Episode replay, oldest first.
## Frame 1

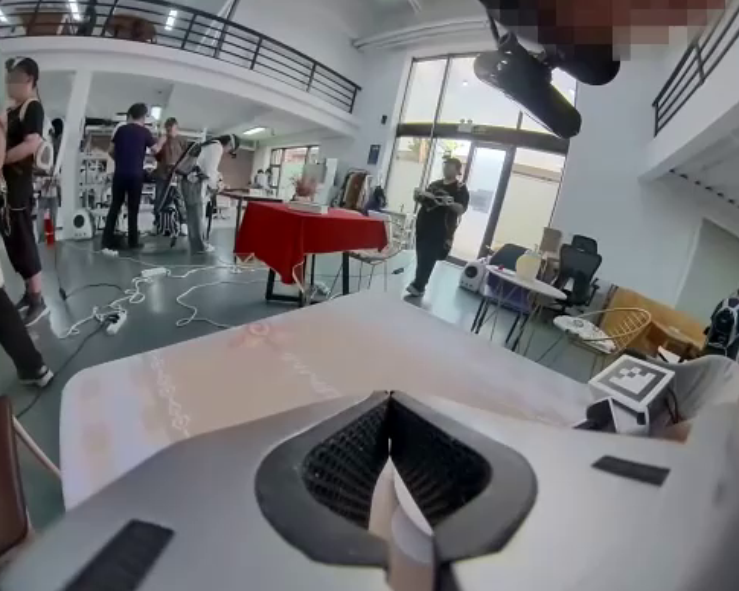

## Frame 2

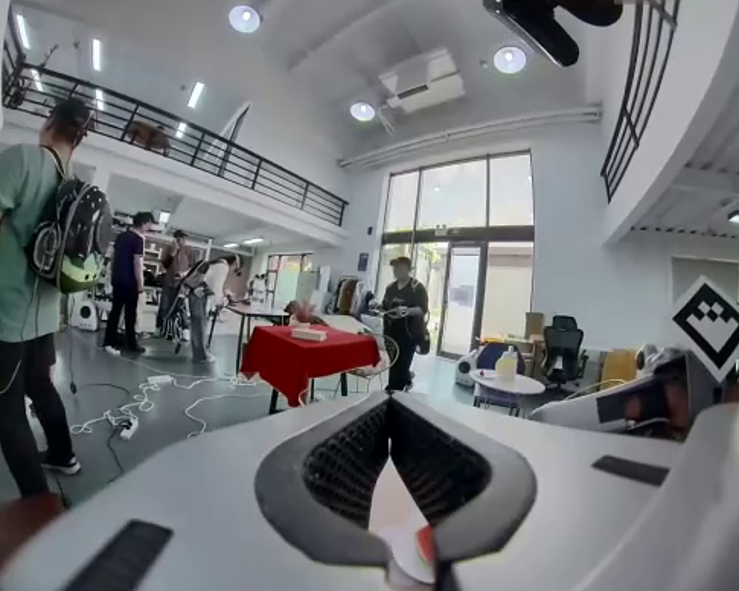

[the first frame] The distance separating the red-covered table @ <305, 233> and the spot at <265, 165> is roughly 6.6 m.
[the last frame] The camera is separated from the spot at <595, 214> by 2.7 m.
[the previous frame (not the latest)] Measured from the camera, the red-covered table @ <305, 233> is 1.1 m away.
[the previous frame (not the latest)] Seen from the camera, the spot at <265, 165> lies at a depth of 6.0 m.
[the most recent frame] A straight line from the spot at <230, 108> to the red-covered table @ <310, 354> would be 6.3 m long.
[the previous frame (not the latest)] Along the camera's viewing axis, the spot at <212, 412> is 0.2 m out.
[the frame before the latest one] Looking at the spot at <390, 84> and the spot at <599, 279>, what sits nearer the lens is the spot at <599, 279>.
